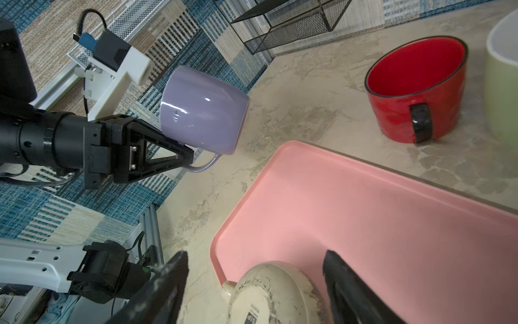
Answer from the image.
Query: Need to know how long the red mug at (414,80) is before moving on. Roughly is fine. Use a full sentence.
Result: Lengthwise, the red mug at (414,80) comes in at around 114 millimetres.
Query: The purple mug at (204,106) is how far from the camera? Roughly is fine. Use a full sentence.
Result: Seen from the camera, the purple mug at (204,106) lies at a depth of 196 millimetres.
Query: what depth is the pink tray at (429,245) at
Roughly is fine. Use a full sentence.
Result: From the lens, the pink tray at (429,245) is about 179 millimetres away.
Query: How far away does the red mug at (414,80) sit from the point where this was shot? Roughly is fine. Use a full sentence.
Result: Seen from the camera, the red mug at (414,80) lies at a depth of 243 millimetres.
